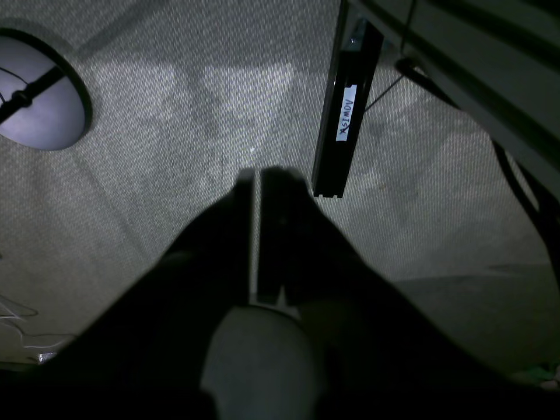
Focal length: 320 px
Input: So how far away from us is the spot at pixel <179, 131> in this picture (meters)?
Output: 0.618m.
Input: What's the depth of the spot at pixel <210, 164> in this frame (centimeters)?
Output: 66.5cm.
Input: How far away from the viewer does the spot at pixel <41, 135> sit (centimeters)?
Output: 61.4cm.
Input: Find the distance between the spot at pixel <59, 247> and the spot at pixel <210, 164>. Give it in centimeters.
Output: 51.4cm.
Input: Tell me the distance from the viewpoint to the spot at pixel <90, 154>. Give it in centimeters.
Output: 65.1cm.
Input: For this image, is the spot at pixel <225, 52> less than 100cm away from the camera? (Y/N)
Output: Y.
